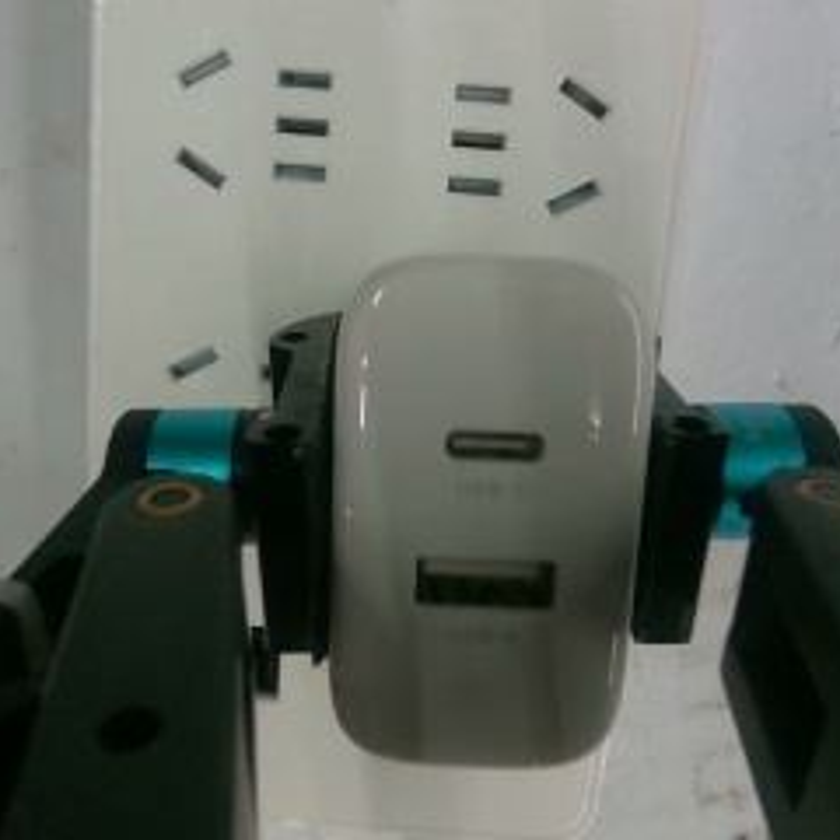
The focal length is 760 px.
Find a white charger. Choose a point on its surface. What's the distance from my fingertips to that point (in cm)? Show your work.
Where the fingertips would meet: at (454, 463), depth ≈ 11.2 cm
White charger: at (495, 344), depth ≈ 8.4 cm
Forward = object depth - fingertip depth = 8.4 - 11.2 = -2.8 cm
Right of the fingertips ≈ 0.2 cm
Down from the fingertips ≈ -1.5 cm
Total distance = sqrt(forward^2 + right^2 + down^2) = sqrt((-2.8)^2 + 0.2^2 + (-1.5)^2) = 3.2 cm
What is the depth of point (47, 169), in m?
0.139
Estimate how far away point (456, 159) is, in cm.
10.9
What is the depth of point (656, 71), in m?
0.106
